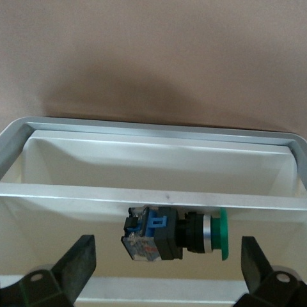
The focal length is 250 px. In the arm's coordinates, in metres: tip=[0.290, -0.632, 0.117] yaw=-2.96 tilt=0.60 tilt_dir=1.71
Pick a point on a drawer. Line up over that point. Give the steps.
Drawer: at (169, 160)
Spot straight below the gripper: (171, 216)
Gap right in the image ≈ -0.006 m
Gap up in the image ≈ -0.007 m, after correcting for the viewing angle (in raw pixels, the point is above the landing spot)
Image right, in the arm's axes = (cos(yaw), sin(yaw)) = (cos(-2.96), sin(-2.96)) = (-0.984, -0.181)
Image up, in the arm's axes = (-sin(yaw), cos(yaw)) = (0.181, -0.984)
Move = gap right × image right + gap up × image up = -0.006 × (-0.984, -0.181) + (-0.007) × (0.181, -0.984) = (0.005, 0.008) m
New position = tip + move = (0.290, -0.632) + (0.005, 0.008) = (0.295, -0.624) m
Distance to move = √(0.005² + 0.008²) = 0.009 m
Lined up to begin with (within 0.02 m)? 0.009 < 0.02, so yes
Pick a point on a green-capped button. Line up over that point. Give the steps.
Green-capped button: at (176, 233)
Spot straight below the gripper: (171, 216)
Gap right in the image ≈ 0.003 m
Gap up in the image ≈ -0.010 m
Image right, in the arm's axes = (cos(yaw), sin(yaw)) = (cos(-2.96), sin(-2.96)) = (-0.984, -0.181)
Image up, in the arm's axes = (-sin(yaw), cos(yaw)) = (0.181, -0.984)
Move = gap right × image right + gap up × image up = 0.003 × (-0.984, -0.181) + (-0.010) × (0.181, -0.984) = (-0.005, 0.009) m
New position = tip + move = (0.290, -0.632) + (-0.005, 0.009) = (0.285, -0.623) m
Distance to move = √((-0.005)² + 0.009²) = 0.010 m
Lined up to begin with (within 0.02 m)? 0.010 < 0.02, so yes
